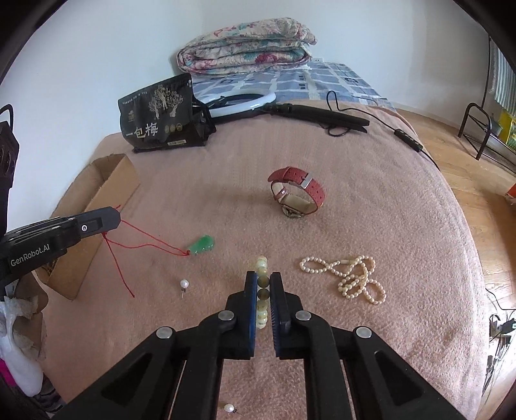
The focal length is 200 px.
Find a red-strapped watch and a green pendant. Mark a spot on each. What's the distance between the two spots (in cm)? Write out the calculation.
Red-strapped watch: at (294, 206), depth: about 22.5 cm
Green pendant: at (205, 244), depth: about 21.4 cm
Offset in the image plane: about 10.9 cm
Depth offset = 22.5 - 21.4 = 1.1 cm
Distance = sqrt(offset in the image plane^2 + depth offset^2) = sqrt(10.9^2 + 1.1^2) = 11.0 cm
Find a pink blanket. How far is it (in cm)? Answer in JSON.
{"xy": [389, 207], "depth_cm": 21.1}
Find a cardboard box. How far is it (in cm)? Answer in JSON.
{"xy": [108, 181], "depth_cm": 23.8}
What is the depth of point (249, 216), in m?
0.234
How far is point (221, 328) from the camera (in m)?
0.069
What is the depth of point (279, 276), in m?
0.116
